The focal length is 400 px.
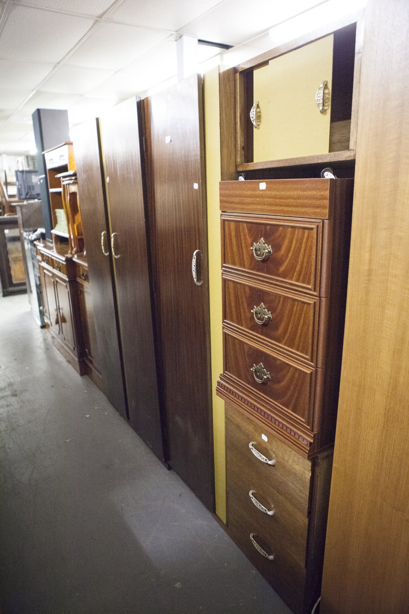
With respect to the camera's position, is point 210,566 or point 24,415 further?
point 24,415

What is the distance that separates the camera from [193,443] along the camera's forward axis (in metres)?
1.81

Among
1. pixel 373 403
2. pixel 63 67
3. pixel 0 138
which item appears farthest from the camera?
pixel 0 138

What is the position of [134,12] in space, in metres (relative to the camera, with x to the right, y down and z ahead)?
(-0.53, -2.23, 3.00)

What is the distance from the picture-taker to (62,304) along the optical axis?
132 inches

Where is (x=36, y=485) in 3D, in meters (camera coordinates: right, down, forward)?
(-0.87, 0.92, 2.04)

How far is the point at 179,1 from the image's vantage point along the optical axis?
2857mm

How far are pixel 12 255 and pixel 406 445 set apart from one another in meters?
5.86

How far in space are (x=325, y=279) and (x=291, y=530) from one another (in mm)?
819

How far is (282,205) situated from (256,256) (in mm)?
161

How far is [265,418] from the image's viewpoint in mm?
1218

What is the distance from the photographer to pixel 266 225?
1.08m

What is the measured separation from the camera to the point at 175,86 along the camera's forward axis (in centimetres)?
146

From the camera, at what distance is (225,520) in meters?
1.70

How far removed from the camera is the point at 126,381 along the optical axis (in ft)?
7.87

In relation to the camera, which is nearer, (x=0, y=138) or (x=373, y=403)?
(x=373, y=403)

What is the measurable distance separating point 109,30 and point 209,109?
9.03ft

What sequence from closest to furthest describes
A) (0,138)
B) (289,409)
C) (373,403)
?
(373,403)
(289,409)
(0,138)

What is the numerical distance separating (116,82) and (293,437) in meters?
5.27

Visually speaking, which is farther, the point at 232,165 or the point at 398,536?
the point at 232,165

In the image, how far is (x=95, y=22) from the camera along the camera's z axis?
125 inches

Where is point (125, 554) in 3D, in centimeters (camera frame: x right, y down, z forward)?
(-33, 102, 163)

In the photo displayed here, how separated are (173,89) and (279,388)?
3.72 ft
